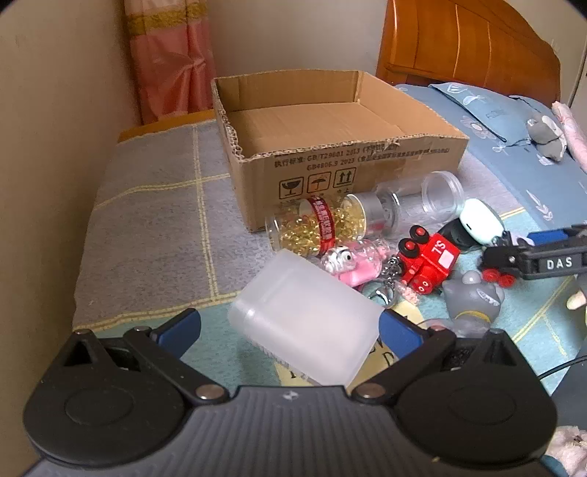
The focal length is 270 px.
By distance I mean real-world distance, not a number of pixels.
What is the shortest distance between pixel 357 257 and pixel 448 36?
4.002 feet

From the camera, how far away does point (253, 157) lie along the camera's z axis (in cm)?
17.8

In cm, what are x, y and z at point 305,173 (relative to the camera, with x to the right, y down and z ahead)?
(1.2, -5.6, 20.4)

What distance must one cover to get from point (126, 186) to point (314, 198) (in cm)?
22.0

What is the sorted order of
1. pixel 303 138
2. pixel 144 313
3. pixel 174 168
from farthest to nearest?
pixel 303 138, pixel 174 168, pixel 144 313

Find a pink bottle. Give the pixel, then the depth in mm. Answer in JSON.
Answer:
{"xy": [352, 262], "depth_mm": 197}

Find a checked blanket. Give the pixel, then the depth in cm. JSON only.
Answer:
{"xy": [154, 220], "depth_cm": 24.1}

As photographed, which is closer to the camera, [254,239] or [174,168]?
[254,239]

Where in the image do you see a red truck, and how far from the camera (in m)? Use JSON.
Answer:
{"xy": [427, 262], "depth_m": 0.196}

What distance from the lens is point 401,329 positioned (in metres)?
0.112

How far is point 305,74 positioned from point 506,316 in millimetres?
413

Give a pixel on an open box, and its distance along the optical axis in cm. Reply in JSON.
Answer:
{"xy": [330, 147], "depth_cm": 19.2}

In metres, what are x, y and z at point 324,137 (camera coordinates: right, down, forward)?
(0.042, -0.137, 0.320)

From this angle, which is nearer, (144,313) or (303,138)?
(144,313)

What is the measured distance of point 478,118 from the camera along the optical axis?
741 millimetres

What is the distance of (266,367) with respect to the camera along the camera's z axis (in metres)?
0.169

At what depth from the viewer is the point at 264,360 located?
17.2cm

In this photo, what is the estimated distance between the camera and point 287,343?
14.4cm

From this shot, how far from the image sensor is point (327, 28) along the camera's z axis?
0.826m

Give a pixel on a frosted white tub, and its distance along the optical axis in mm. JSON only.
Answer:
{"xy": [305, 327], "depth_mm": 148}

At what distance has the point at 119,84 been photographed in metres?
0.470

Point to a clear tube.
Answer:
(415, 200)

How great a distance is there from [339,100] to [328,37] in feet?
2.443
